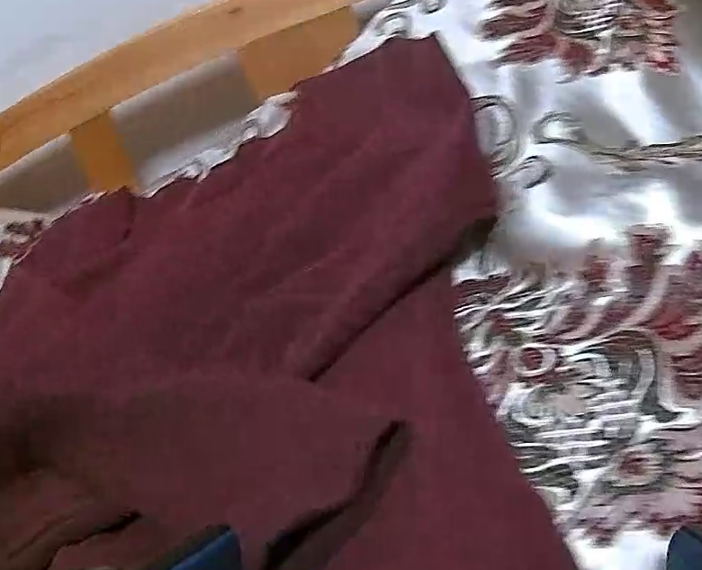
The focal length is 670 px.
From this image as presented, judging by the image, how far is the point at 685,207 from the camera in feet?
0.820

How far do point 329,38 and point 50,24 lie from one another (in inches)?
12.38

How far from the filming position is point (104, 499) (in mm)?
300

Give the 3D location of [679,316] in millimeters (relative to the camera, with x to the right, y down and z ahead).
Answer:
(117, 9, 219)

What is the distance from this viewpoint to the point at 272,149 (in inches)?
19.86

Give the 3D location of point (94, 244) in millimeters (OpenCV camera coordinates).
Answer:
(-221, -39, 546)

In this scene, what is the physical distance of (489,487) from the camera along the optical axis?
21.3 centimetres

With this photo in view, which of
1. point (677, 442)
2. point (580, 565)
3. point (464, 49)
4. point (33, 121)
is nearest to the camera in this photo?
point (580, 565)

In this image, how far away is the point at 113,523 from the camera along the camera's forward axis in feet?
0.935

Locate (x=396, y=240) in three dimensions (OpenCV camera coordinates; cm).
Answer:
(2.4, -2.3, 35.2)

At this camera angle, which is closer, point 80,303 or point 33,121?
point 80,303

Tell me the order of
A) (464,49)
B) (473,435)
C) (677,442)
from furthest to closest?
(464,49)
(473,435)
(677,442)

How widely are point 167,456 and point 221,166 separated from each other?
0.309 metres

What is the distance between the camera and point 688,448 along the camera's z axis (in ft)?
0.606

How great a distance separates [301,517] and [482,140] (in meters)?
0.249

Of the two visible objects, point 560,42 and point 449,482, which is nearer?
point 449,482

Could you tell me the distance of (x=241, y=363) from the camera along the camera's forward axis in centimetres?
34.8

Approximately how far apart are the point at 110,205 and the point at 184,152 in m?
0.116

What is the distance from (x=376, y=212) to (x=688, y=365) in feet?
0.708

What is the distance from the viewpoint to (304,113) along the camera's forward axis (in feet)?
1.725

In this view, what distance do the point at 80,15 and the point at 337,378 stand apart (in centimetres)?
56.5

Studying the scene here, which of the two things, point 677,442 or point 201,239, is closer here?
point 677,442

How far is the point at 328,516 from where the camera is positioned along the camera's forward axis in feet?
0.776
